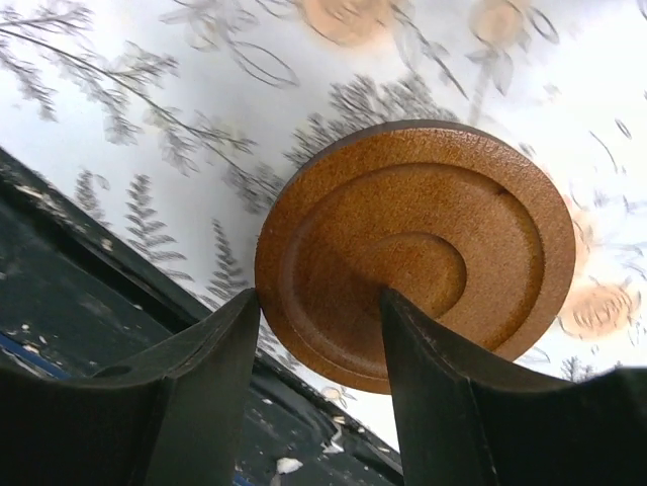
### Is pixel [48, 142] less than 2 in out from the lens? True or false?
false

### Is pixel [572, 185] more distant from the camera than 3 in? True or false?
true

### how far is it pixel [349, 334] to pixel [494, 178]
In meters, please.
about 0.077 m

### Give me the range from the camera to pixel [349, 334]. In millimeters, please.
about 155 mm

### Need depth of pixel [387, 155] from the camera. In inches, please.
about 4.7 in

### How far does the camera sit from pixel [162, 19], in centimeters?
about 11.2 cm

